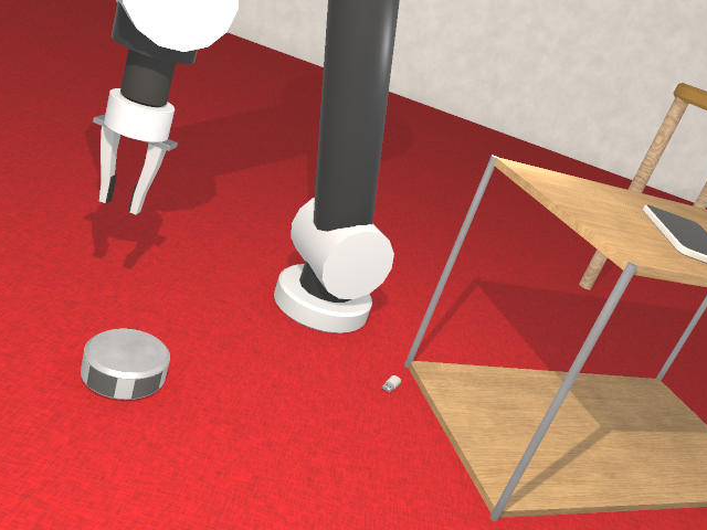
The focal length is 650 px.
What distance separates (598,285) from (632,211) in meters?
0.75

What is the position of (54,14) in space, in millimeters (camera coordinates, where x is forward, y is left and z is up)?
(2086, 927, 778)

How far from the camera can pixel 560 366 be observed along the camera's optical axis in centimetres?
104.5

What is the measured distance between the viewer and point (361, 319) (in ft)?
3.07

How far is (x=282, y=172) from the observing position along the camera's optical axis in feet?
4.76

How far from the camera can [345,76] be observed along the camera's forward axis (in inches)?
30.22

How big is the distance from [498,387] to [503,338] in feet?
0.57

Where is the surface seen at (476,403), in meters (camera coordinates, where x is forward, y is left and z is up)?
(0.855, -0.163, -0.184)

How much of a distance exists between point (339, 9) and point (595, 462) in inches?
25.06

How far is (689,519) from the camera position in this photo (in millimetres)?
788

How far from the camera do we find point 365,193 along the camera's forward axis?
2.797ft

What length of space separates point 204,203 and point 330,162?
0.42 meters

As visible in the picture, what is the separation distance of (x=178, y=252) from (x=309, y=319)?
23.8cm

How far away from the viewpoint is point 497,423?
0.83 meters

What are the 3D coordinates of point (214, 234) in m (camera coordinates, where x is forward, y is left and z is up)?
(1.080, 0.226, 0.050)

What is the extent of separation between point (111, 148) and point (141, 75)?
0.10m

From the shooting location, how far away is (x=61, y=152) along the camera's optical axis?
1.18 m

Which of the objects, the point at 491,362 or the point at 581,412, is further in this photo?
the point at 491,362

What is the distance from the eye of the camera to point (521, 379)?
3.113 feet
